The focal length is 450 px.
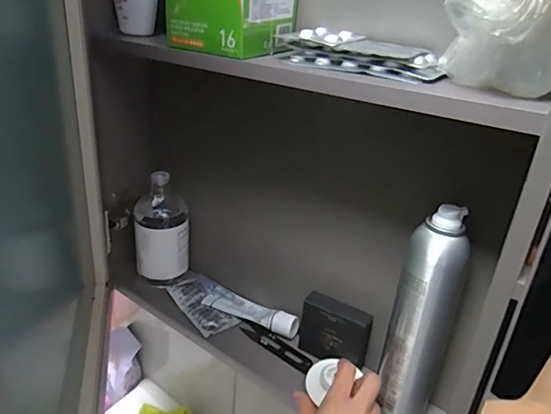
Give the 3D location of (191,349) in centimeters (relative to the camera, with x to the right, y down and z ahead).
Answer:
(-18.6, 31.0, 98.9)

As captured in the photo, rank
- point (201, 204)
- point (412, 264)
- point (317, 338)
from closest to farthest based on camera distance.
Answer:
point (412, 264), point (317, 338), point (201, 204)

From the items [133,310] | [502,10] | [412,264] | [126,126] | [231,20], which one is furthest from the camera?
[133,310]

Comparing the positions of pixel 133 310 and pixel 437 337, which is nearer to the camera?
pixel 437 337

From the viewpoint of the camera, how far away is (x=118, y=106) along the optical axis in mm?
579

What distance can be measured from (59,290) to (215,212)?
0.241 metres

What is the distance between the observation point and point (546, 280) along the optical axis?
2.181ft

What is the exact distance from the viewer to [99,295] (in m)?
0.571

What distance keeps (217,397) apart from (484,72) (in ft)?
2.397

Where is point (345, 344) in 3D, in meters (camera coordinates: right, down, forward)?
(0.078, 0.155, 0.532)

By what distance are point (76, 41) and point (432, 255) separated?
15.94 inches

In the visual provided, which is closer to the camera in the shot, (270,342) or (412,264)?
(412,264)

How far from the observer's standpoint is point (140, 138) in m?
0.621

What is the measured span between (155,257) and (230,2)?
1.174ft

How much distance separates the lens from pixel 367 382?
45.6cm

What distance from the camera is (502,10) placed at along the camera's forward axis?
0.887 feet

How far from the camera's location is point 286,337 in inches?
22.85

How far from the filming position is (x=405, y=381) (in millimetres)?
477

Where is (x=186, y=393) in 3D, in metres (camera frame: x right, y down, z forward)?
(-0.174, 0.361, 0.884)

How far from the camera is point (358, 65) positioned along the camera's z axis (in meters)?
0.375

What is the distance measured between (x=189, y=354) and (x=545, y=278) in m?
0.681

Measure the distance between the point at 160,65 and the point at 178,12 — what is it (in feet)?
0.587

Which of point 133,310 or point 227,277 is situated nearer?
point 227,277
